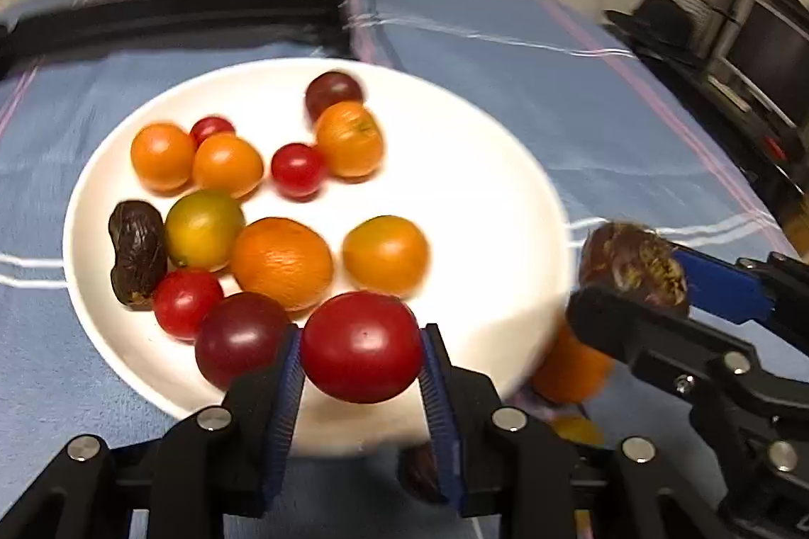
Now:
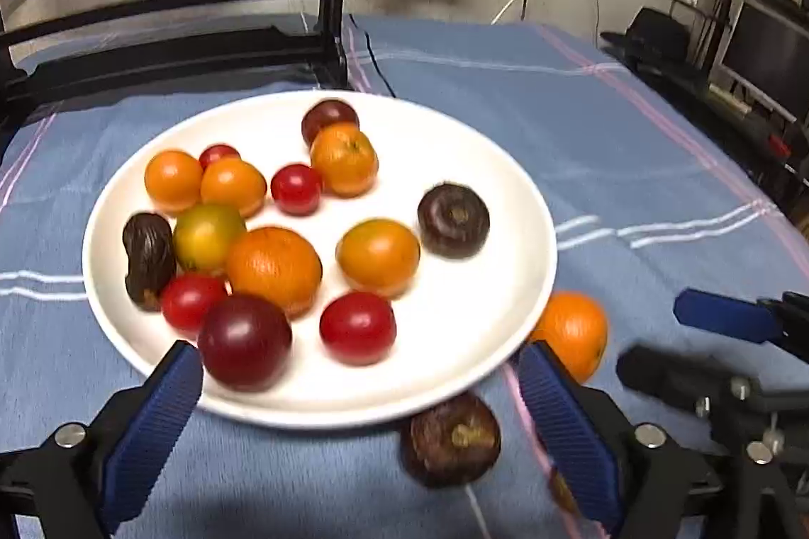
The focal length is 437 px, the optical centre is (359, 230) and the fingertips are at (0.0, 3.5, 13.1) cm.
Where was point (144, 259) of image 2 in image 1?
[133, 257]
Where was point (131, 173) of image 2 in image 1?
[117, 145]
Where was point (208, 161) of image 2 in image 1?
[202, 136]
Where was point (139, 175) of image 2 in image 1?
[125, 148]
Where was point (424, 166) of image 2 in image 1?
[434, 150]
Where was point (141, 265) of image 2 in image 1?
[129, 262]
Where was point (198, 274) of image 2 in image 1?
[192, 271]
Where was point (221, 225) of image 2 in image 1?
[218, 218]
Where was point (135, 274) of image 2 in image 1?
[122, 270]
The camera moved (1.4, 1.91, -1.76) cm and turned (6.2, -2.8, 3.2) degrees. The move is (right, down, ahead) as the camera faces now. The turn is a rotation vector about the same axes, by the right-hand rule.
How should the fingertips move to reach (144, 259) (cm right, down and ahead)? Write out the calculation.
Same point in image 1: (133, 257)
Lens distortion: large, but it mostly cancels out here
Without the rotation = (133, 257) rotated by (-6.2, 2.8, -3.2) degrees = (160, 316)
Shift in y = 316 − 259 = 57 px
Pixels from centre = 316 − 230 = 86 px
Depth = (focal length × move down − pixels from centre × move ahead) ÷ shift = (437 × 1.91 − 86 × (-1.76)) ÷ 57 = (834.67 − (-151.36)) ÷ 57 = 986.03 ÷ 57 = 17.3 cm
Right of the camera ≈ -9.3 cm
Down from the camera ≈ 1.3 cm
Offset = (right, down, depth) − fingertips = (-9.3, 1.3, 17.3) − (0.0, 3.5, 13.1) = (-9.3, -2.2, 4.2) cm
Between the fingers? no
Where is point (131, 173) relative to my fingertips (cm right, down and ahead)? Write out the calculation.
Same point in image 1: (117, 145)
Lens distortion: large, but it mostly cancels out here
Without the rotation = (117, 145) rotated by (-6.2, 2.8, -3.2) degrees = (144, 207)
Shift in y = 207 − 173 = 34 px
Pixels from centre = 207 − 230 = -23 px
Depth = (focal length × move down − pixels from centre × move ahead) ÷ shift = (437 × 1.91 − (-23) × (-1.76)) ÷ 34 = (834.67 − 40.48) ÷ 34 = 794.19 ÷ 34 = 23.4 cm
Right of the camera ≈ -13.6 cm
Down from the camera ≈ -3.4 cm
Offset = (right, down, depth) − fingertips = (-13.6, -3.4, 23.4) − (0.0, 3.5, 13.1) = (-13.6, -6.9, 10.3) cm
Between the fingers? no
